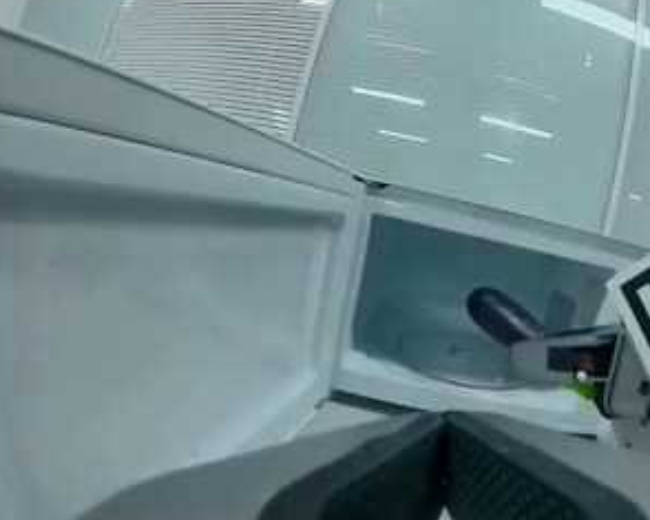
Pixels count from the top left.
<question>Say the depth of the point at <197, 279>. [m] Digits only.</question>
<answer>0.183</answer>
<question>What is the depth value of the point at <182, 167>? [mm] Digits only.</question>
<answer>143</answer>
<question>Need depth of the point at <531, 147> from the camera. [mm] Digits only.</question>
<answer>854</answer>
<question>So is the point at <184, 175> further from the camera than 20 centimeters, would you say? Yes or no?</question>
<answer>No.</answer>
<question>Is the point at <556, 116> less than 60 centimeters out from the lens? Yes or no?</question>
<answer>No.</answer>
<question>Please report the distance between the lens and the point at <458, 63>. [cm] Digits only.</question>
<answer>89.7</answer>
